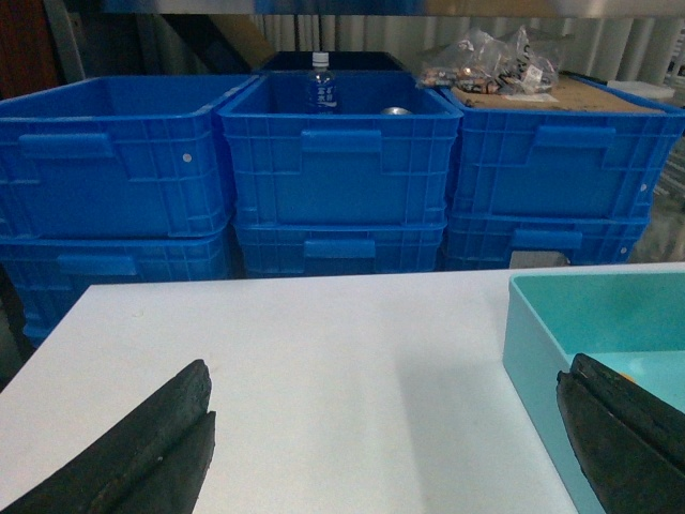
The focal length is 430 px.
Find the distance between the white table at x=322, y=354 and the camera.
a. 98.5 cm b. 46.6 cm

b. 46.6 cm

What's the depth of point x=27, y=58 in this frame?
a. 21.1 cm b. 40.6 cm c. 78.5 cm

c. 78.5 cm

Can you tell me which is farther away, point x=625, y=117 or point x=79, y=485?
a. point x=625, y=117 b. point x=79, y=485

a. point x=625, y=117

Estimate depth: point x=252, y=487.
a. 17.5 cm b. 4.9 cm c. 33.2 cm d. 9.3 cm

c. 33.2 cm

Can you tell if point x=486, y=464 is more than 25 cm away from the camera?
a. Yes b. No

a. Yes

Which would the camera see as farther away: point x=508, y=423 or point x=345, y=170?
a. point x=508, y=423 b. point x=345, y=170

b. point x=345, y=170

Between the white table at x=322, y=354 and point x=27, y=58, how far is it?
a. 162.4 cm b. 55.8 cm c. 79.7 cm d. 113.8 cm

c. 79.7 cm

